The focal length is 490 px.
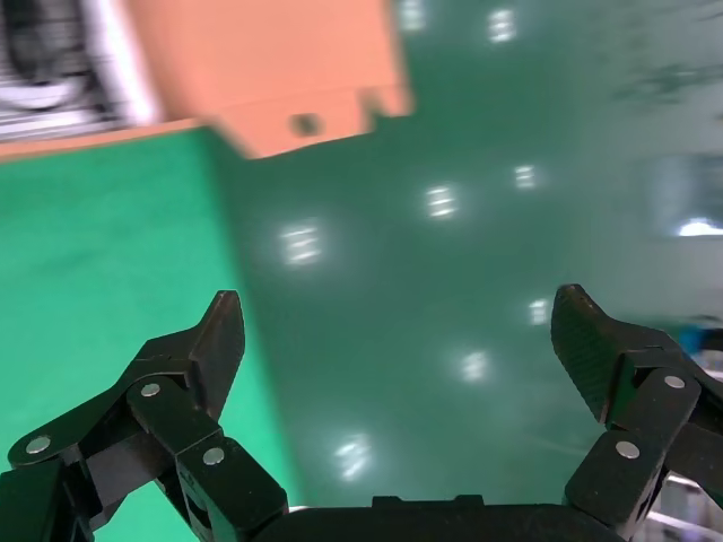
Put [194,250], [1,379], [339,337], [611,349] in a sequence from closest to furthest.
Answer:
1. [611,349]
2. [1,379]
3. [194,250]
4. [339,337]

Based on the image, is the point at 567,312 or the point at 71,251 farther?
the point at 71,251

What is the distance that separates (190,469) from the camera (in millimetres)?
79

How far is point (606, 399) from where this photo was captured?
0.381ft

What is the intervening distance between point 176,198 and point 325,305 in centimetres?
20.5

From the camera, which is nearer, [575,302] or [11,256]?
[575,302]

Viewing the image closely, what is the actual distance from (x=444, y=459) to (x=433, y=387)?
119mm

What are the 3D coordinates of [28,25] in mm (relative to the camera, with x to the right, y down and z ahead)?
(-242, -179, 359)

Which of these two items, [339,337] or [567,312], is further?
[339,337]

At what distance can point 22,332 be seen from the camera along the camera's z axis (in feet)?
1.169

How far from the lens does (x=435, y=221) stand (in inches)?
28.39

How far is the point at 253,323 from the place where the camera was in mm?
498

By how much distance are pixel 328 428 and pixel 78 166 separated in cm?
37.1

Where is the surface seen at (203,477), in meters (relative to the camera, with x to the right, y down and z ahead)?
(-0.025, 0.033, 0.077)

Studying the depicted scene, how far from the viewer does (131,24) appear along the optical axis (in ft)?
1.323

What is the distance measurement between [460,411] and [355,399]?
0.809ft

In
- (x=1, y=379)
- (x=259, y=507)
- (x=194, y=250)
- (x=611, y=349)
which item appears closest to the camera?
(x=259, y=507)

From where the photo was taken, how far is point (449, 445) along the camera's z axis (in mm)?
748

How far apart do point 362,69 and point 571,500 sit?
0.518m

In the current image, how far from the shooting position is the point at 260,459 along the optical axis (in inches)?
19.84

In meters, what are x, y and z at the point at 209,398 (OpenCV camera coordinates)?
(-0.036, 0.030, 0.116)

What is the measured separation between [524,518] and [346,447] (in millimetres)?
556

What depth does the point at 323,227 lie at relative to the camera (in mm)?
560
